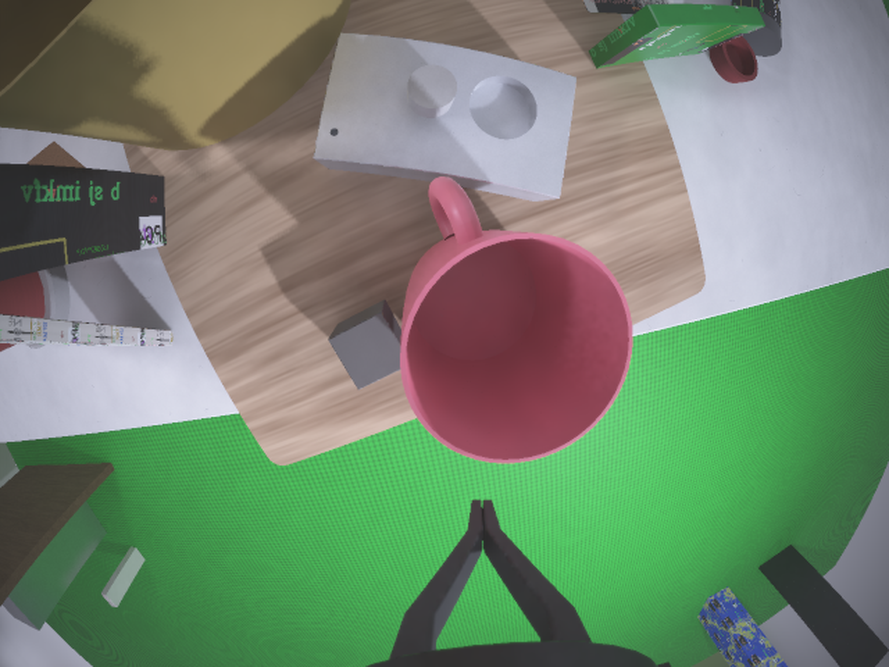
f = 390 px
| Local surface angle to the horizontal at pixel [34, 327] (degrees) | 90 |
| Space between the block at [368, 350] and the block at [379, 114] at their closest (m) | 0.07 |
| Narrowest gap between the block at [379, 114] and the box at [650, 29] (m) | 0.04 |
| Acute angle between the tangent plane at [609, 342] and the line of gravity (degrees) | 0 |
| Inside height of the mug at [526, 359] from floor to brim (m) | 0.11 |
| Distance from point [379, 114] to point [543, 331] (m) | 0.15 |
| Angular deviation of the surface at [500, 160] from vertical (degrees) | 90 |
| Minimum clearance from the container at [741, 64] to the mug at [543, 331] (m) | 0.23 |
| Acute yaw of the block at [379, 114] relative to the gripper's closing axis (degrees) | 10 |
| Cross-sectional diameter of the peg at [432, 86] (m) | 0.02 |
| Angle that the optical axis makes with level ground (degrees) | 73 |
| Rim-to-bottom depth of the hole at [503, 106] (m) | 0.01 |
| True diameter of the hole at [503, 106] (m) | 0.03 |
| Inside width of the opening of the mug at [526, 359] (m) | 0.08 |
